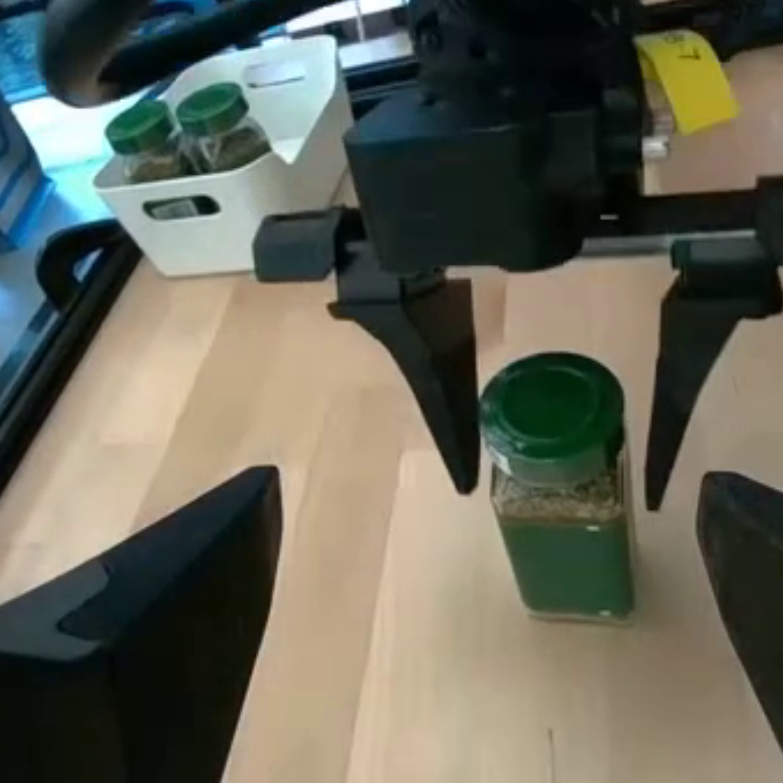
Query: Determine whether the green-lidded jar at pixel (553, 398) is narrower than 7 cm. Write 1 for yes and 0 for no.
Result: 1
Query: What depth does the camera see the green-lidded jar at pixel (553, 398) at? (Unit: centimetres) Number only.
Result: 23.0
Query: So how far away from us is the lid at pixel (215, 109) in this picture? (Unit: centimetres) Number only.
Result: 46.0
